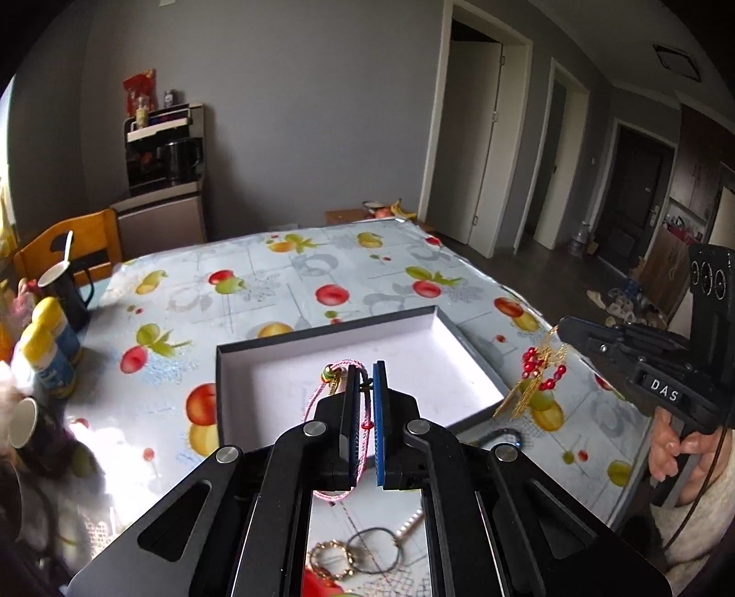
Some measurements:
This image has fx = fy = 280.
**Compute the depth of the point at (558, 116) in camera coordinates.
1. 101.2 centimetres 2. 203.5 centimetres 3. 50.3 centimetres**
2

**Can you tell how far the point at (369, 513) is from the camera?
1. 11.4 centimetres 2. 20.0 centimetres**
2

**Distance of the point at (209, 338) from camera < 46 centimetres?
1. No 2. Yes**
2

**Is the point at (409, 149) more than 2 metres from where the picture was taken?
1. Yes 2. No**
2

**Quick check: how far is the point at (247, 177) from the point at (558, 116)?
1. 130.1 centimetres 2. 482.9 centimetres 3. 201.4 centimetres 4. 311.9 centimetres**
4

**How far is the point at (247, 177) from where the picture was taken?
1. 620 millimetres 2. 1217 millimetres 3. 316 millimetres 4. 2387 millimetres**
2

